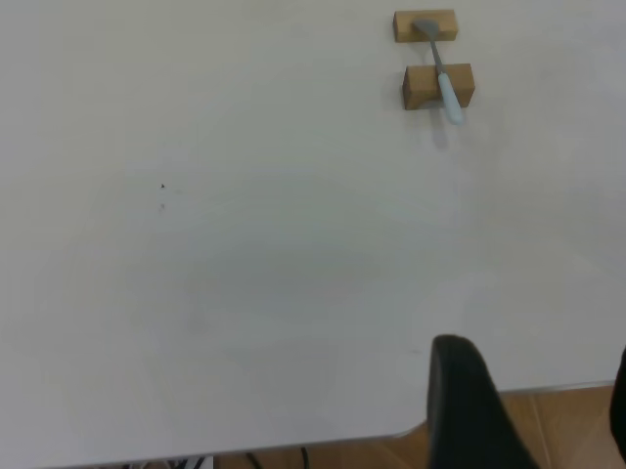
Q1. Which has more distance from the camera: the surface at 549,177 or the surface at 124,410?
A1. Of the pair the surface at 124,410 and the surface at 549,177, the one farther out is the surface at 549,177.

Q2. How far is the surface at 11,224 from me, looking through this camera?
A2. From where the picture was taken, the surface at 11,224 is about 53.4 cm away.

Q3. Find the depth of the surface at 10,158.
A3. From the lens, the surface at 10,158 is about 56.4 cm away.

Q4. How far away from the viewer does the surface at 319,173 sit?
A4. The surface at 319,173 sits 55.9 cm from the camera.

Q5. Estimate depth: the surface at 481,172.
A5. Measured from the camera, the surface at 481,172 is 56.1 cm away.

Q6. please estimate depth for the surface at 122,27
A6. Along the camera's viewing axis, the surface at 122,27 is 63.7 cm out.

